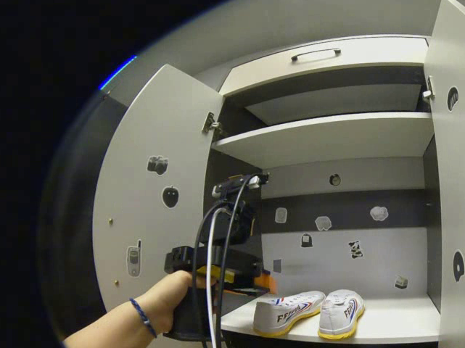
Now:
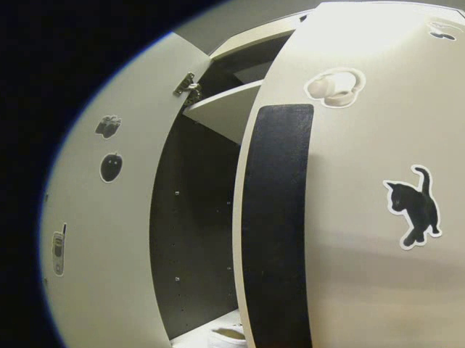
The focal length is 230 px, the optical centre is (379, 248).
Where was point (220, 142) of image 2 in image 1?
[242, 168]
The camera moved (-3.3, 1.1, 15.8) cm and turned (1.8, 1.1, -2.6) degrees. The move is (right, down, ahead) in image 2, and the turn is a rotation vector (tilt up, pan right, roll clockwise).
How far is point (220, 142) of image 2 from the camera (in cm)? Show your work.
In image 1: (242, 168)
Lens distortion: too large to triangulate
Estimated depth: about 35.7 cm
